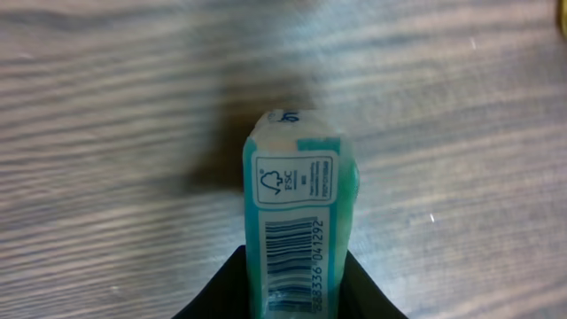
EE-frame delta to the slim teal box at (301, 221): 0.5 cm to the right / 2.9 cm up / 1.6 cm back
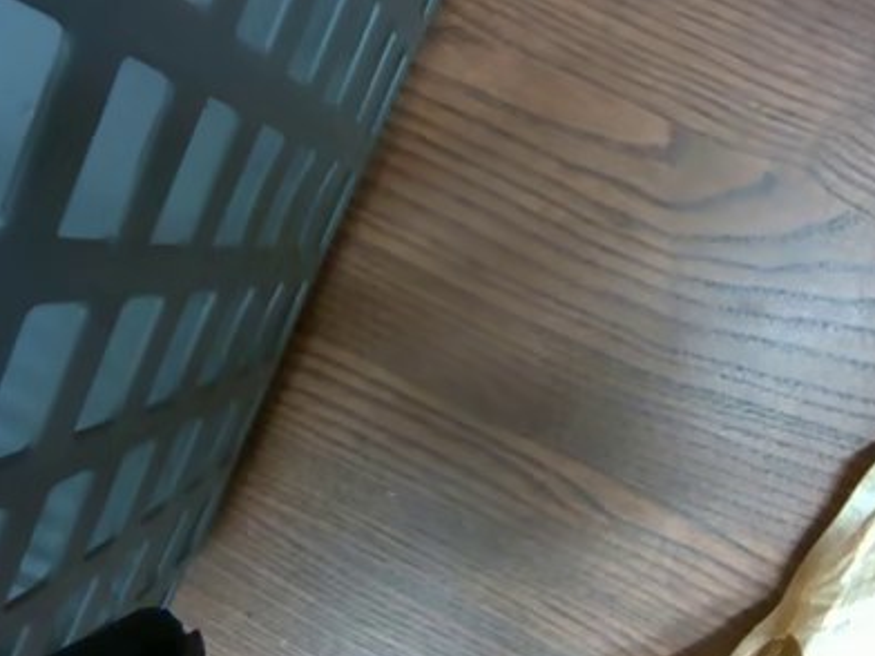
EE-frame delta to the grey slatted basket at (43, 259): 6.5 cm to the left / 4.7 cm up / 2.3 cm forward
